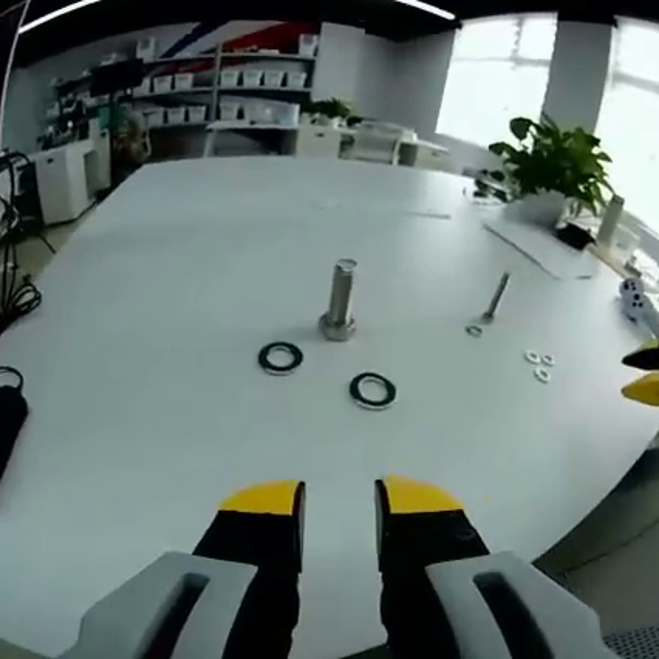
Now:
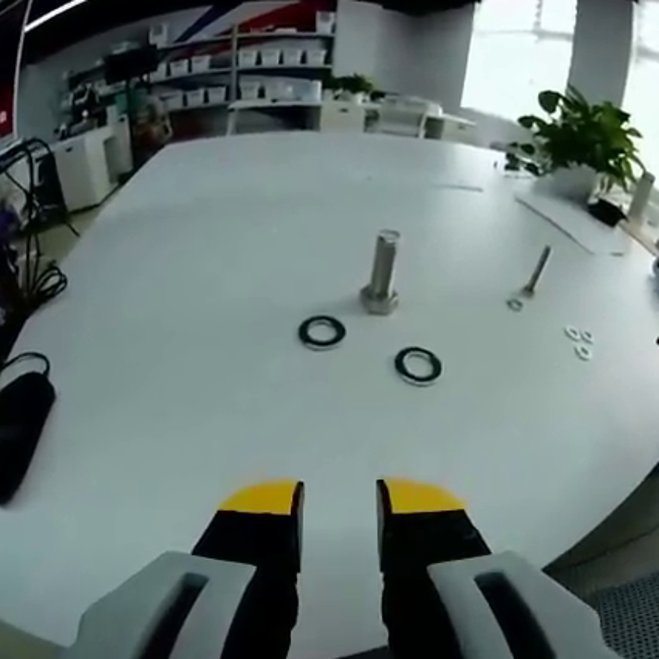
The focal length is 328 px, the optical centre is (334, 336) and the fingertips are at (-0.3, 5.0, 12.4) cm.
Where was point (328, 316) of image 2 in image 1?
[286, 342]
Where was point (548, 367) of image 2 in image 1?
[506, 390]
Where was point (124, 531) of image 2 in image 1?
[100, 543]
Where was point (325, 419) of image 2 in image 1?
[281, 442]
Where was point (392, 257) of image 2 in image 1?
[349, 286]
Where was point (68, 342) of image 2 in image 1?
[42, 358]
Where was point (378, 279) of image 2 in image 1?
[335, 307]
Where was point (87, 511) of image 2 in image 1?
[61, 523]
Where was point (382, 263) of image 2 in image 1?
[340, 292]
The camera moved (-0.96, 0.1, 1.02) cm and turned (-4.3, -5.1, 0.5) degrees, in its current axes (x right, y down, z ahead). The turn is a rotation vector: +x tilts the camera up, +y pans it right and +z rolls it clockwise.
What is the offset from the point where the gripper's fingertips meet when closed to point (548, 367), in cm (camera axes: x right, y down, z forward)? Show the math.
Match in image 1: (506, 390)
Lens distortion: too large to triangulate
Depth ≈ 24.2 cm
Right of the camera ≈ 18.7 cm
Down from the camera ≈ 2.7 cm
Offset = (right, down, depth) − fingertips = (18.7, 2.7, 24.2) − (-0.3, 5.0, 12.4) = (19.0, -2.3, 11.8) cm
Between the fingers? no
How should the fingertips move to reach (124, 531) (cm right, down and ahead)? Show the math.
Match in image 1: (100, 543)
Lens distortion: too large to triangulate
Depth ≈ 13.2 cm
Right of the camera ≈ -11.9 cm
Down from the camera ≈ 11.0 cm
Offset = (right, down, depth) − fingertips = (-11.9, 11.0, 13.2) − (-0.3, 5.0, 12.4) = (-11.6, 6.0, 0.8) cm
Between the fingers? no
